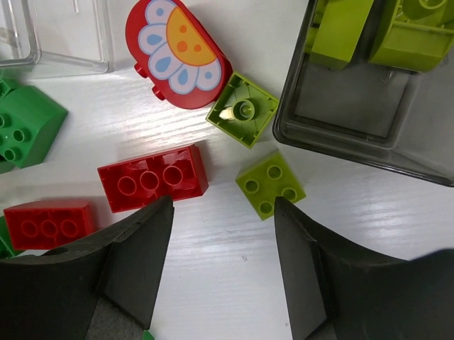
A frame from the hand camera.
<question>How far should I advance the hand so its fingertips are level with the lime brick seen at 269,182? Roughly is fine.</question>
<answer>2 cm</answer>
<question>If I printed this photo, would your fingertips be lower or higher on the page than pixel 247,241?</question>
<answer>higher</answer>
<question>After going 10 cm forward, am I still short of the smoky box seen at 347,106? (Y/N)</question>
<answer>N</answer>
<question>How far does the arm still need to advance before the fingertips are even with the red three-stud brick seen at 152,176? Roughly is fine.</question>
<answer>3 cm</answer>
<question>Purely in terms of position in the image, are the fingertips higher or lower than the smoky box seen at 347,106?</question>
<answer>lower</answer>
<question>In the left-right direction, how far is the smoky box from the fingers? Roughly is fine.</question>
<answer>right 7 cm</answer>
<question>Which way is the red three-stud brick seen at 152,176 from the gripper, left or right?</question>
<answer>left</answer>
